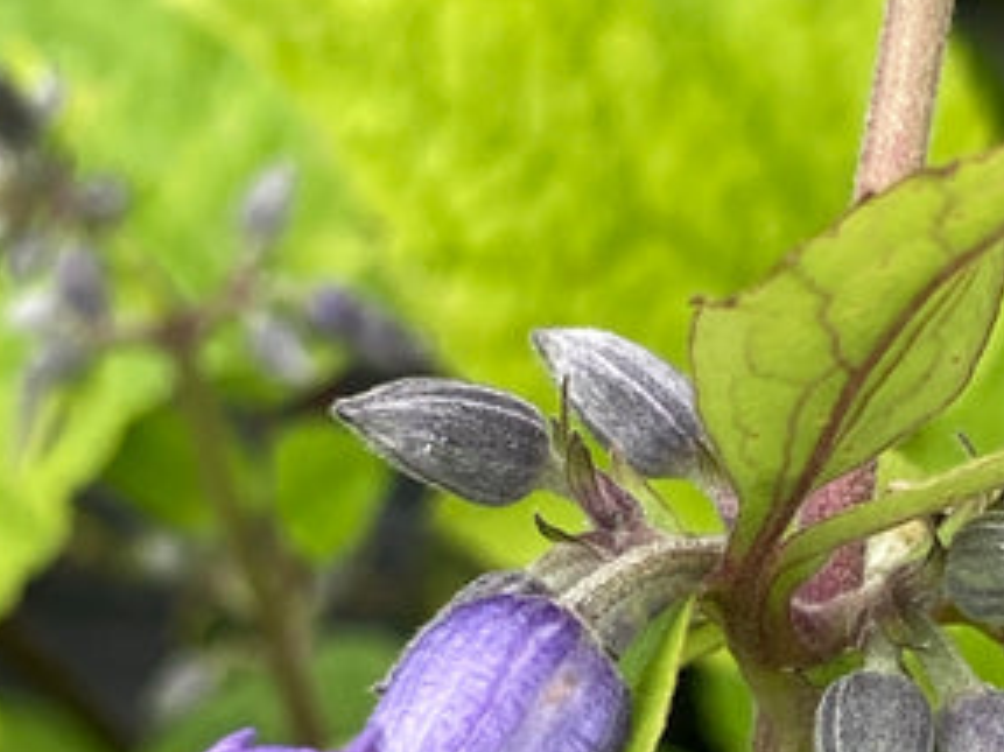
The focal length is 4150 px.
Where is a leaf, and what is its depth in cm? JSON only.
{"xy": [575, 113], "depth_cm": 25.6}
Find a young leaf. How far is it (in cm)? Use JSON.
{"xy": [911, 295], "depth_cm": 15.7}
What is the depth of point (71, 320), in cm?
28.1
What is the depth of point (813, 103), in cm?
27.4
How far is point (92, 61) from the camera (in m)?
0.337
